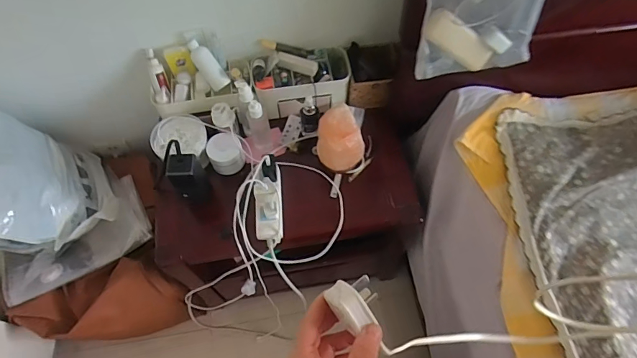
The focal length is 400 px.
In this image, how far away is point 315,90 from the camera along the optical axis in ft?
3.049

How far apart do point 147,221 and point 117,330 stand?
0.288m

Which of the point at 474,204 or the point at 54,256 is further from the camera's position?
the point at 54,256

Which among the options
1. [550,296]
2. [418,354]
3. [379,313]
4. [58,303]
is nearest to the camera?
[550,296]

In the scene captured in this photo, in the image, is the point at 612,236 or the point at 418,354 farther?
the point at 418,354

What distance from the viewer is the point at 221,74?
0.899 metres

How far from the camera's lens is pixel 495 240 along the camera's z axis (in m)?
0.858

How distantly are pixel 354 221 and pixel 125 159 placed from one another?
69.4cm

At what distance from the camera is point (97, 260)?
1025mm

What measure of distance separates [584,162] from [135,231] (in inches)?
42.21

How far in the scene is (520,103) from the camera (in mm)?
945

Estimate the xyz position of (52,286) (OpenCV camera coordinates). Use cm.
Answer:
(-67.7, 27.3, 101.4)

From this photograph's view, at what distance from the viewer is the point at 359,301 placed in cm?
36.0

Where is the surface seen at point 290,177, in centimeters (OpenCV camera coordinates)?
(-6.6, -0.4, 92.4)

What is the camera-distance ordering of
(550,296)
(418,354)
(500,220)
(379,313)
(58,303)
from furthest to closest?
(379,313) > (418,354) > (58,303) > (500,220) > (550,296)

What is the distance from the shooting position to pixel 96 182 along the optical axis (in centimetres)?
108.2

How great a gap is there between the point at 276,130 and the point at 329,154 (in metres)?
0.197

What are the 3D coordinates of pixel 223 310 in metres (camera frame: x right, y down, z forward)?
(-0.317, 0.440, 1.338)

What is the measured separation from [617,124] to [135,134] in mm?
1237

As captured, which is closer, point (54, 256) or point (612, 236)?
point (612, 236)

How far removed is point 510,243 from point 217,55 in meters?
0.764

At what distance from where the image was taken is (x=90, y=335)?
1010mm

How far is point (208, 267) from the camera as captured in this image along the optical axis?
100.2 centimetres
